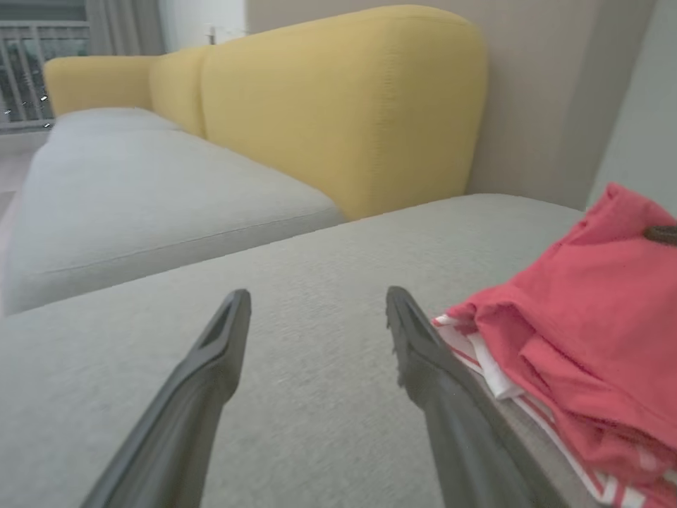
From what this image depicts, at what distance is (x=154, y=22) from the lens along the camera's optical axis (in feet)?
9.658

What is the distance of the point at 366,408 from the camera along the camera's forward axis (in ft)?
0.647

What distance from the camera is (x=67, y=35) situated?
279.5 centimetres

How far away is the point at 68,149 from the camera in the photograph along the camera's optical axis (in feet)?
3.050

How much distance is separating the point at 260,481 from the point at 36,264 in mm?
460

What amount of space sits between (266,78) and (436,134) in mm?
507

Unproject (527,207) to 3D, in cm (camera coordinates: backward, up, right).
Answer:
(-55.9, 7.3, 29.6)

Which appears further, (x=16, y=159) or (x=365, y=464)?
(x=16, y=159)

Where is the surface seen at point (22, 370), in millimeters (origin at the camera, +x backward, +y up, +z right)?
(-212, -80, -216)

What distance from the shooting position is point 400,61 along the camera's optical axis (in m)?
0.610

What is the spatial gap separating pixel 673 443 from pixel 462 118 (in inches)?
26.63

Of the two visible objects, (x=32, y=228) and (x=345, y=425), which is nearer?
(x=345, y=425)

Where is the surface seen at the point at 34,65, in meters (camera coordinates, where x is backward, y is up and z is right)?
(-2.741, 1.625, -2.605)

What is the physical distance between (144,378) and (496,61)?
2.703 feet

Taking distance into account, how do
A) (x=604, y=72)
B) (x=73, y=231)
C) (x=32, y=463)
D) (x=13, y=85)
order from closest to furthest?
(x=32, y=463) < (x=73, y=231) < (x=604, y=72) < (x=13, y=85)

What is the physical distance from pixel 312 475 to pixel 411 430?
0.196 ft

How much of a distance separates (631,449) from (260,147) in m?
1.023

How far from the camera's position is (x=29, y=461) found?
15.6cm

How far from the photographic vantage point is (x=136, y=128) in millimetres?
1399

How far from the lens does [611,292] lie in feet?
0.733

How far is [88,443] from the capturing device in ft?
0.548

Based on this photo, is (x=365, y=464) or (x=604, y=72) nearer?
(x=365, y=464)

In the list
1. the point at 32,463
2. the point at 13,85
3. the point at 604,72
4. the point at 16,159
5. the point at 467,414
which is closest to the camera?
the point at 467,414
